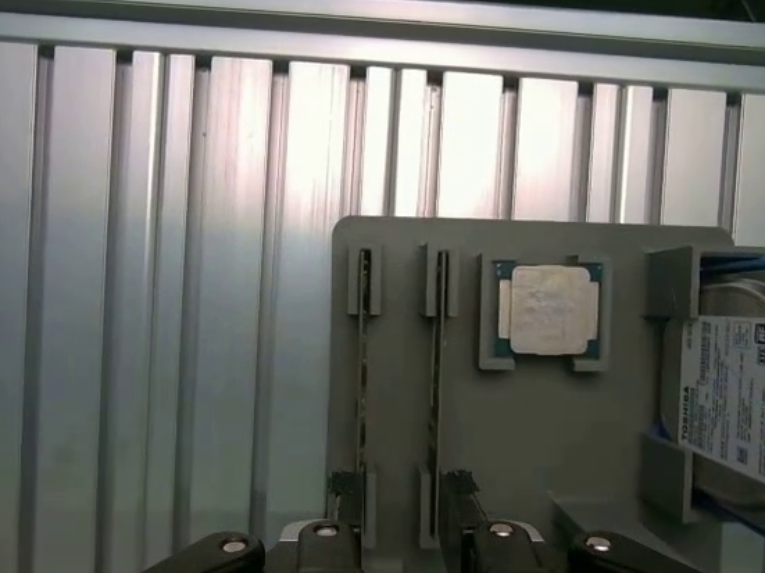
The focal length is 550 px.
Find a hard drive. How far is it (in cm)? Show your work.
Location: (739, 393)
Opposite edges: (740, 262), (740, 518)
Span in pixels = 518 - 262 = 256 px
Actual span ≈ 10.4 cm
Depth = focal length · actual span / span in pixels = 550 · 10.4 / 256 = 22.3 cm
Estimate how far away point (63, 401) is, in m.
0.28
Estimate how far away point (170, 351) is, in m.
0.28
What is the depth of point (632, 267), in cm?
27.8
